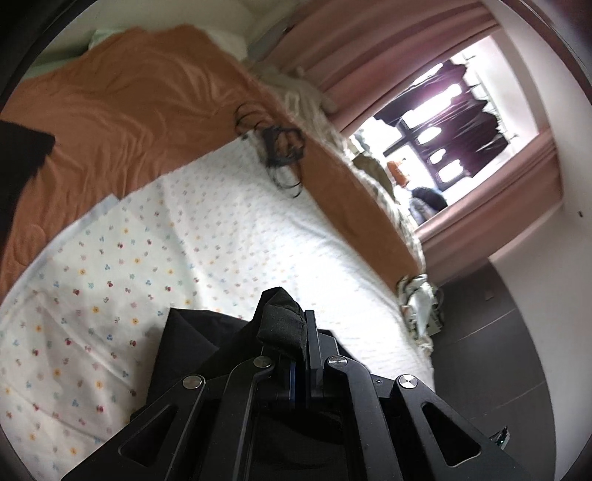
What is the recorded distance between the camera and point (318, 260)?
577 mm

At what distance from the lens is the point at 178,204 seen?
0.325 metres

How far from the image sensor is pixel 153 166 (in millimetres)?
312

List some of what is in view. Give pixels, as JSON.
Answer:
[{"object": "black garment", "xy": [192, 344]}]

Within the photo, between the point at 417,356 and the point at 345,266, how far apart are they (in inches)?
20.64

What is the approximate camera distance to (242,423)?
0.049m

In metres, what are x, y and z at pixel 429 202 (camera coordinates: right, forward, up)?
(1.220, 1.799, 0.503)

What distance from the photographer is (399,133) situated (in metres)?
2.000

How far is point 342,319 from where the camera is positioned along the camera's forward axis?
1.678 feet

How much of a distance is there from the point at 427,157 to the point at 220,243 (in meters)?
2.242

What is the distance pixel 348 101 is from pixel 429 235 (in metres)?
1.136

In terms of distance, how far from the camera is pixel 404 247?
937 millimetres

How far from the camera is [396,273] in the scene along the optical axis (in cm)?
96.8

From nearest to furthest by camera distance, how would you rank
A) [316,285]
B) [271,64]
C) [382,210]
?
[316,285], [382,210], [271,64]

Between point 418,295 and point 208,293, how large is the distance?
98.2 cm

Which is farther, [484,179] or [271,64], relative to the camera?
[484,179]

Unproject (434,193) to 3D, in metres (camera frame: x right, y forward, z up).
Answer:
(1.275, 1.770, 0.592)

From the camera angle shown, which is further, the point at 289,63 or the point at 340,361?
the point at 289,63
